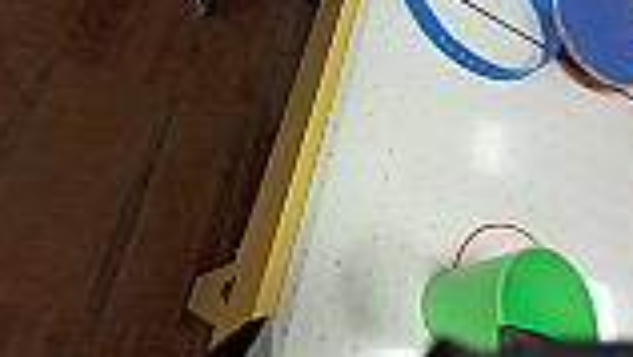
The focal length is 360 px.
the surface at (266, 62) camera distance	46 inches
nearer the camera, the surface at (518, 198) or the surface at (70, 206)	the surface at (518, 198)
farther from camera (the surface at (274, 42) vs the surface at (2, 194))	the surface at (274, 42)
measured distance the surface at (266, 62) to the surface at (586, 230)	40 inches
